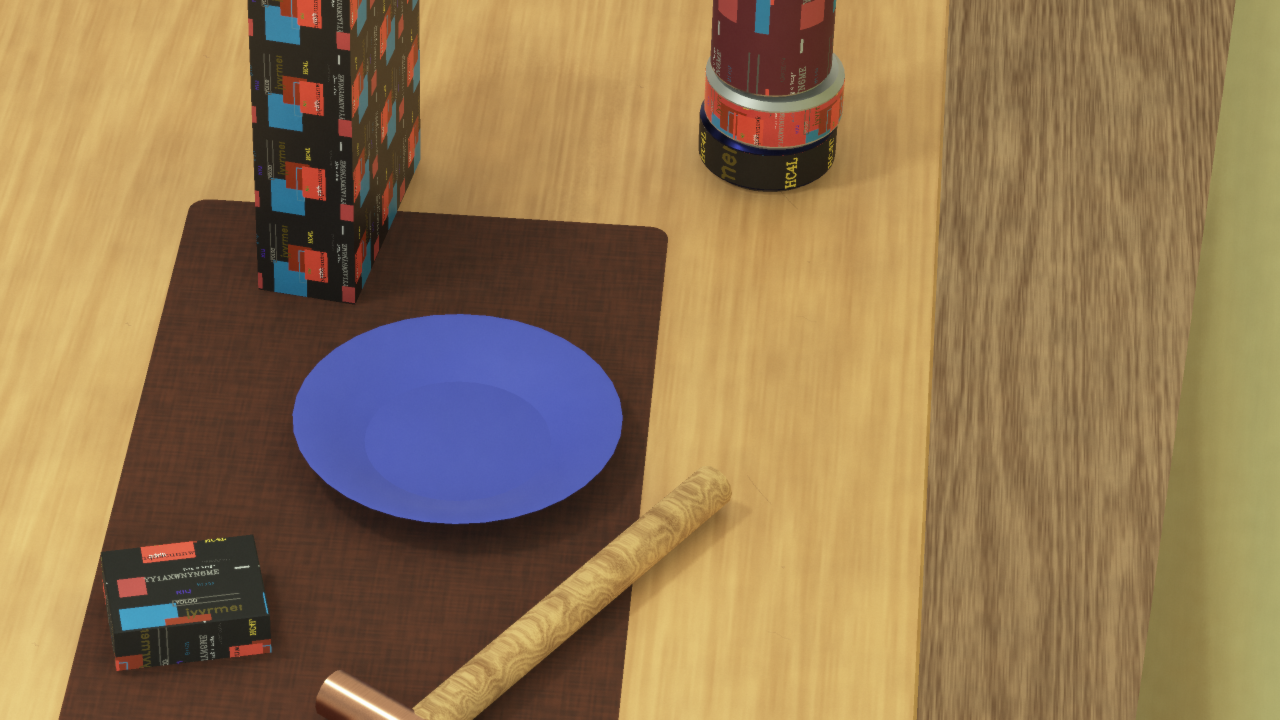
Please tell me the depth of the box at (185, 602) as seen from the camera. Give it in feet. 7.3 feet
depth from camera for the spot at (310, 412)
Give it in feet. 7.7 feet
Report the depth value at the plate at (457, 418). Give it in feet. 7.8 feet
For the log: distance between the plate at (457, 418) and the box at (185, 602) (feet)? 0.8 feet
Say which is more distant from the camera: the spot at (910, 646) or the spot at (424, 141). the spot at (424, 141)
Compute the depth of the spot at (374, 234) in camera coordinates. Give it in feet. 8.1 feet
